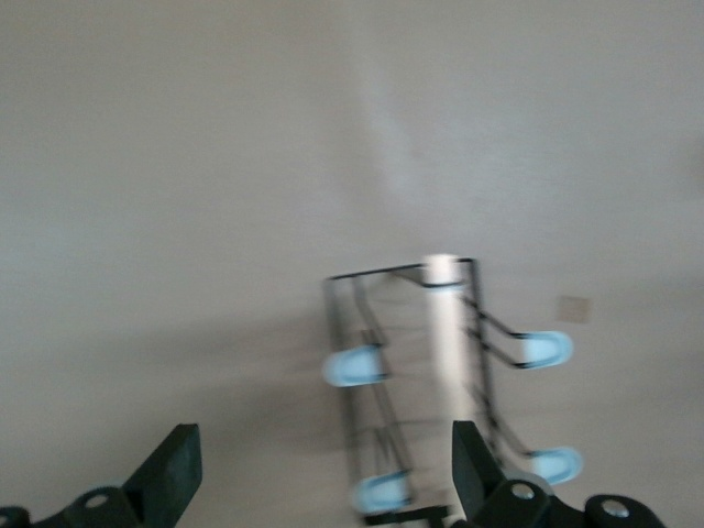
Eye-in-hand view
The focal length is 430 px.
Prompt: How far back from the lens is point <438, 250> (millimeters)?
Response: Around 382 millimeters.

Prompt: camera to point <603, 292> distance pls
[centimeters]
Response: Around 38.5 centimeters.

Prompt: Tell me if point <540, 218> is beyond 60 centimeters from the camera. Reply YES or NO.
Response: NO.

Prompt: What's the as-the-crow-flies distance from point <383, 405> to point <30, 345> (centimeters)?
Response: Around 32.5 centimeters.

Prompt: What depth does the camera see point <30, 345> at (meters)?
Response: Around 0.383 meters.

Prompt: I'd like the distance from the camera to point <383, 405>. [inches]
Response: Around 15.3 inches.

